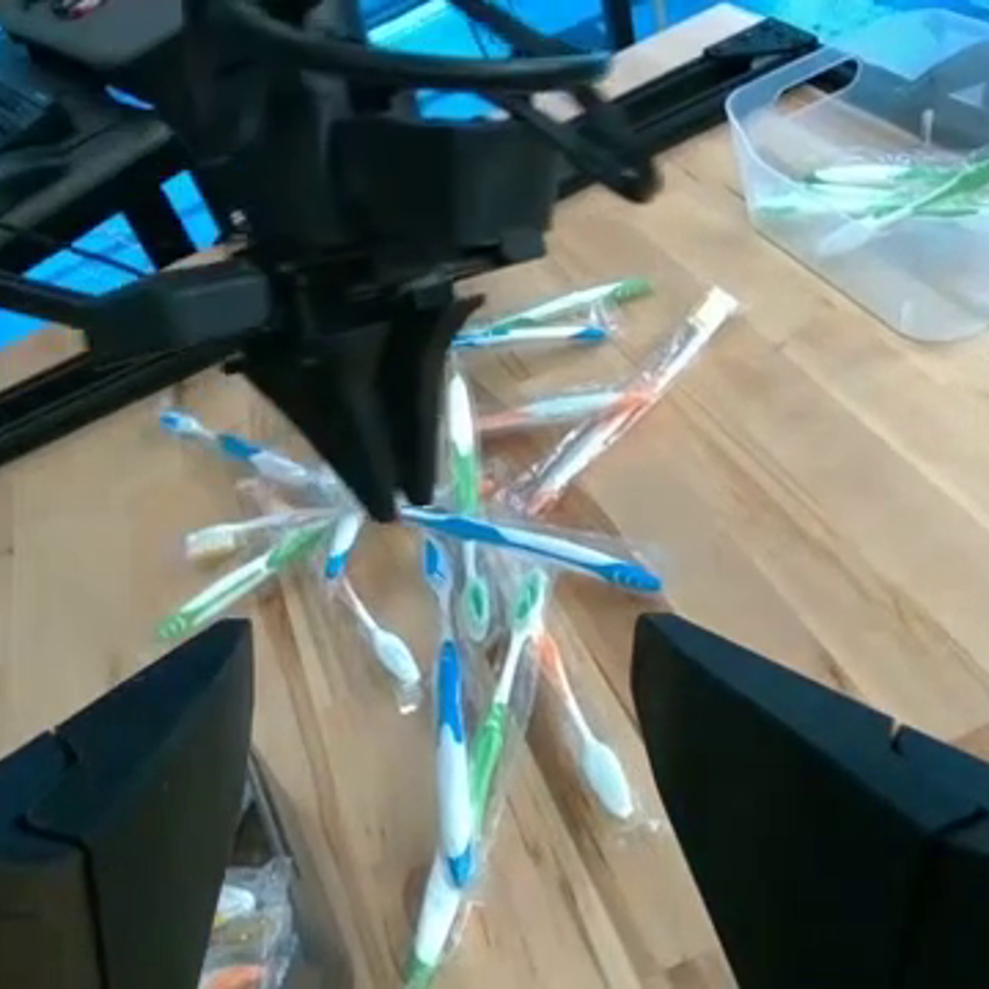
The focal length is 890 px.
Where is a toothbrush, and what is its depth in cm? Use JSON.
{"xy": [256, 572], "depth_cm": 49.8}
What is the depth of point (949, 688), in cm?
34.7
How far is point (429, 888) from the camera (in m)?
0.35
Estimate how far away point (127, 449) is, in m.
0.64
